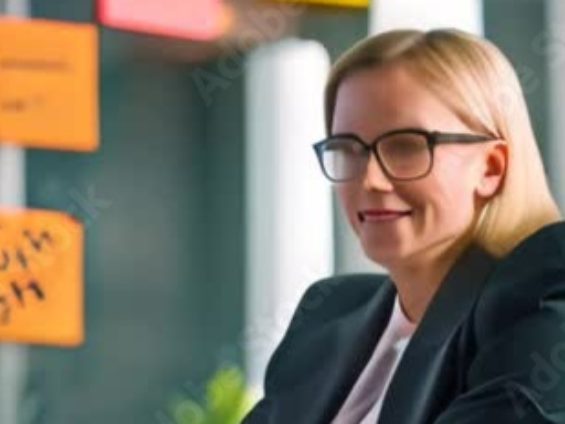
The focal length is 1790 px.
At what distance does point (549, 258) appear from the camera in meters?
1.98

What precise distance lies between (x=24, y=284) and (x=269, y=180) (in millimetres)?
580

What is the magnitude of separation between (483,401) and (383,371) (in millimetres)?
324

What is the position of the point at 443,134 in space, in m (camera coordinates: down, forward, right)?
(-0.09, 2.16, 0.19)

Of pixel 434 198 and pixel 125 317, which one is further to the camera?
pixel 125 317

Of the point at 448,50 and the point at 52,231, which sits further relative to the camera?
the point at 52,231

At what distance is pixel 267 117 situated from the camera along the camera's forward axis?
393 centimetres

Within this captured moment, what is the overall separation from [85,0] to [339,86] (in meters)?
1.69

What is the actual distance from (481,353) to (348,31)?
2.22m

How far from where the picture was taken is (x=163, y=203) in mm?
3933

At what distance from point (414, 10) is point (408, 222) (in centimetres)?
205

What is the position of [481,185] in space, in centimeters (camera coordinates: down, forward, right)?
(-3, 219, 24)

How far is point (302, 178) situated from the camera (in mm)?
3928

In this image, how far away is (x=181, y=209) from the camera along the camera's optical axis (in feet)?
12.9

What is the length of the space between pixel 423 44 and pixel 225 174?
5.86 ft

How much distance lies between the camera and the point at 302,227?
3.93 metres

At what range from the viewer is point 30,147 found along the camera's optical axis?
377cm

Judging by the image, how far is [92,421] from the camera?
3.77 m

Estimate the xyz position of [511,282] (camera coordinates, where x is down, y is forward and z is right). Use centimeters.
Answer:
(8, 195, 25)

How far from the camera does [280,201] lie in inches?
154

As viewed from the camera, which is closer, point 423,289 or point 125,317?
point 423,289
